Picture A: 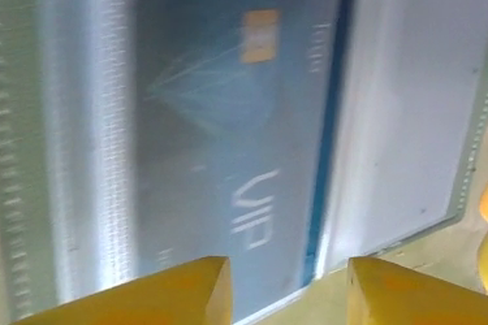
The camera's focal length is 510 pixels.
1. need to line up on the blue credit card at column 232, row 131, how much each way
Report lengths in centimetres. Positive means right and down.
-1.2, -1.2
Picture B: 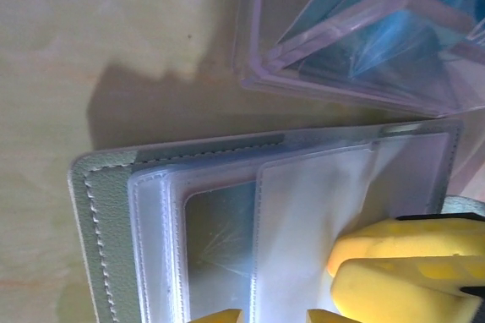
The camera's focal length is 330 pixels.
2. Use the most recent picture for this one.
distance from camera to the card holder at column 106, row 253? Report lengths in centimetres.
8.4
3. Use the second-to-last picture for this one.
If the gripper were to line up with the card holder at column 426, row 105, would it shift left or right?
right
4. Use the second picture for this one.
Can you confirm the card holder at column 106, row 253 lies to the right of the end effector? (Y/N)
N
